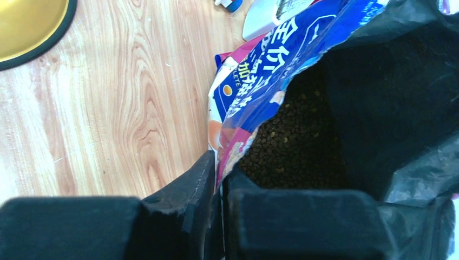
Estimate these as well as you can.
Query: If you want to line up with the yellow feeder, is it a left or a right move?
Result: Left.
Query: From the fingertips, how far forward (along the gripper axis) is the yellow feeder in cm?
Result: 15.2cm.
